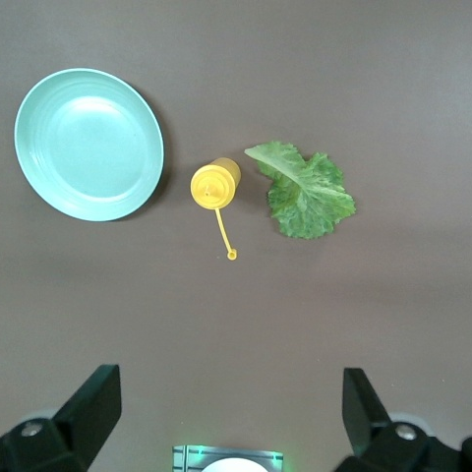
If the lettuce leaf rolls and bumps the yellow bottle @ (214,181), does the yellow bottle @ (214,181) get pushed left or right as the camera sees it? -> left
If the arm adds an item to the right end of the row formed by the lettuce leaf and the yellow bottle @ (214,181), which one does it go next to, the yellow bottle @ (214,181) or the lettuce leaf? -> the lettuce leaf
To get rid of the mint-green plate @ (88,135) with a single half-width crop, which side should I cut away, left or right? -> left
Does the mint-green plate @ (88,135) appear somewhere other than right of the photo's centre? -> yes
